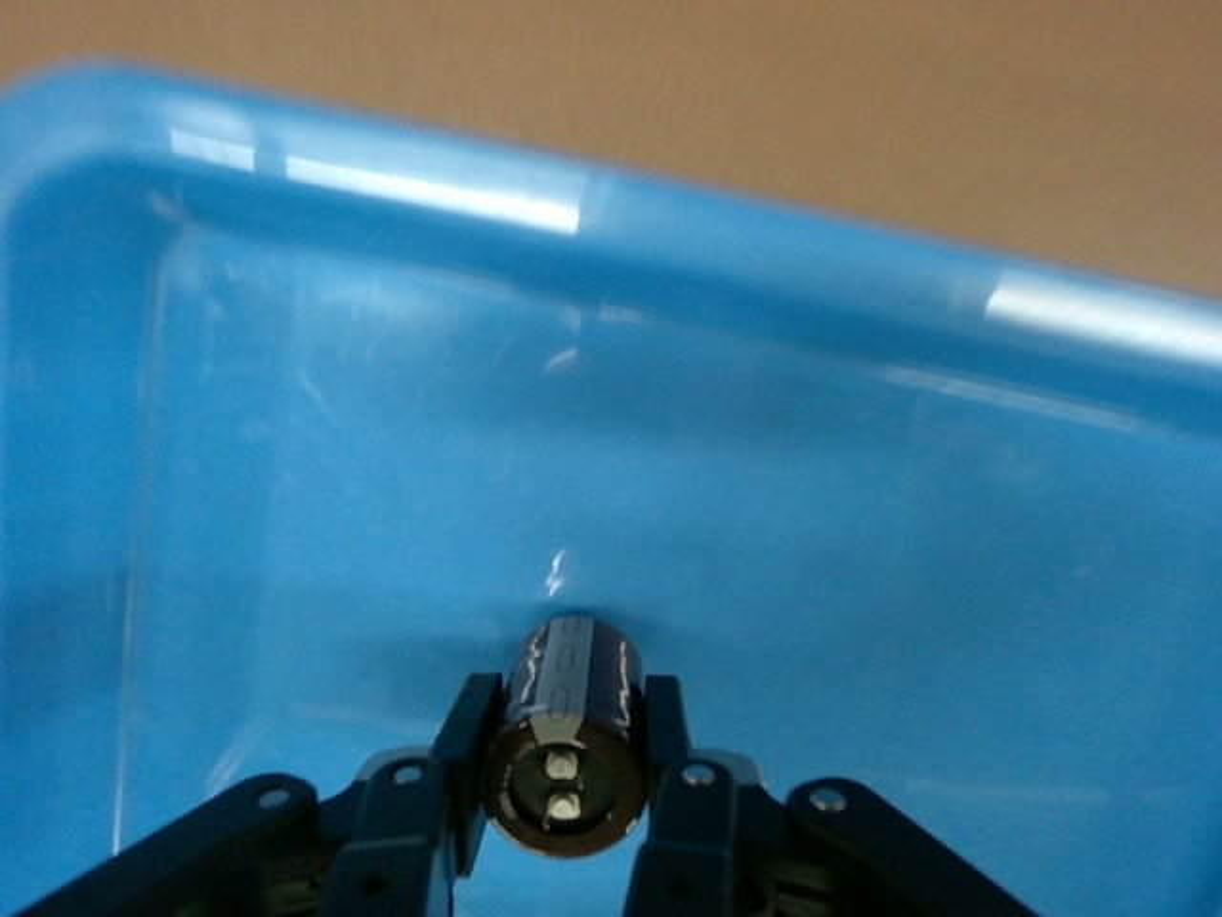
The capacitor at (x=566, y=763) less wide than 4.5 cm?

Yep.

Measure the capacitor at (x=566, y=763) for me, longest side. Use a full sentence.

Lengthwise, the capacitor at (x=566, y=763) comes in at around 5 cm.

Which is the more distant of the capacitor at (x=566, y=763) and the blue tray at (x=371, y=396)? Use a full sentence.

Looking at the capacitor at (x=566, y=763) and the blue tray at (x=371, y=396), the one further back is the blue tray.

